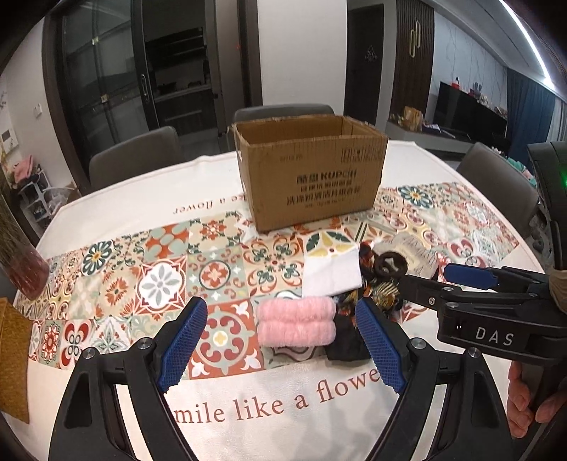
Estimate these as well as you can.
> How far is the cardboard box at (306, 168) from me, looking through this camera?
Roughly 29.4 centimetres
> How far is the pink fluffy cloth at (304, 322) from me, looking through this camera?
Roughly 20.2 centimetres
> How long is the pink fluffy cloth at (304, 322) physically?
Roughly 7.6 centimetres
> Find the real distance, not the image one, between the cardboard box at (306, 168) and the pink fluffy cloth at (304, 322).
Roughly 20.3 centimetres
